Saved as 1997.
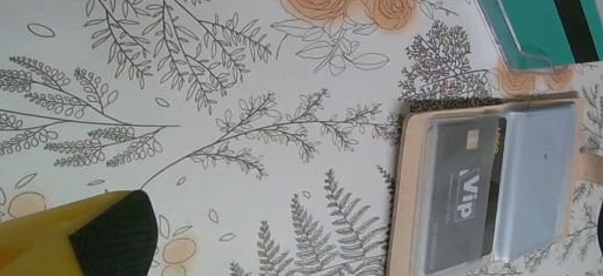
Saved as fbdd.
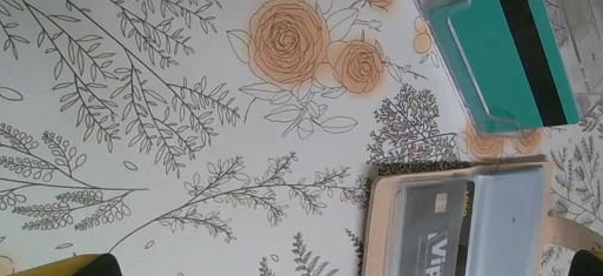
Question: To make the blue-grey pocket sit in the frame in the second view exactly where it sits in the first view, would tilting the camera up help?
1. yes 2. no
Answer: 2

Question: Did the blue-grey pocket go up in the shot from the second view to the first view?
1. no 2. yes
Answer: 2

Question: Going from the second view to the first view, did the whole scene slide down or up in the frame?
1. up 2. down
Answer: 1

